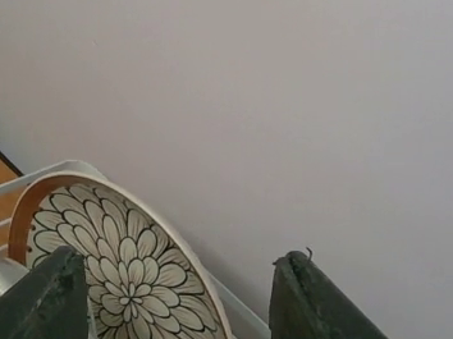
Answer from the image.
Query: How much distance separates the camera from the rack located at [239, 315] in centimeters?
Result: 45.5 cm
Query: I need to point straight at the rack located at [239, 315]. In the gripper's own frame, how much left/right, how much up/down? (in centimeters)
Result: Right 5.1 cm, down 31.3 cm
